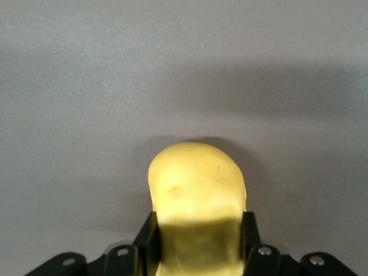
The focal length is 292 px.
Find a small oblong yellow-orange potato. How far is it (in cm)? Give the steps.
Location: (196, 202)
Edge pixels: (158, 228), (241, 221)
Size in the image = √((241 - 158)² + (228 - 221)²) = 83 px
Real size ≈ 4.0 cm
Distance from the camera = focal length × real size / size in the image = 292 × 4.0 / 83 = 14.1 cm
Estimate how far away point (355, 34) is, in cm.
15.9
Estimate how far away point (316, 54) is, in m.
0.162
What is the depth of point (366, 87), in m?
0.165
